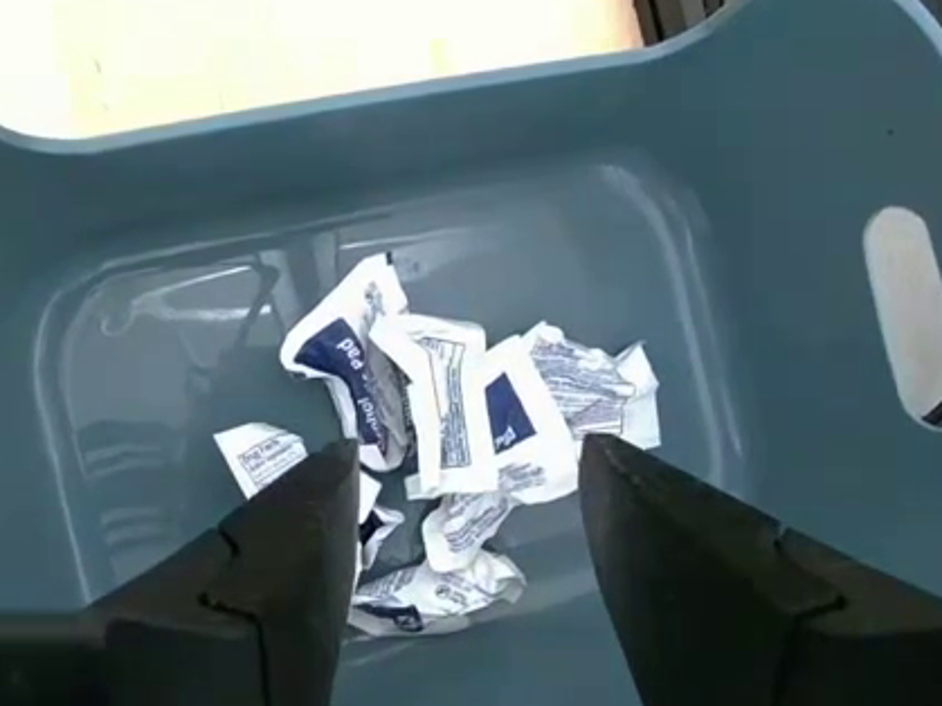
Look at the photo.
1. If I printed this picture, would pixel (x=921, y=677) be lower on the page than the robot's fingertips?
yep
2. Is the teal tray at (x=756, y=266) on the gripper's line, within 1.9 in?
nope
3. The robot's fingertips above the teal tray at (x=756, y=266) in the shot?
nope
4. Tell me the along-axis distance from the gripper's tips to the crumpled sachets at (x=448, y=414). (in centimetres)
6.2 cm
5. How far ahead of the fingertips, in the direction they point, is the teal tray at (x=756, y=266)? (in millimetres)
81 mm
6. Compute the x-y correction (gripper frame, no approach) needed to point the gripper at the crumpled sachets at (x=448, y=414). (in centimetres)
right by 0.3 cm, then down by 2.2 cm
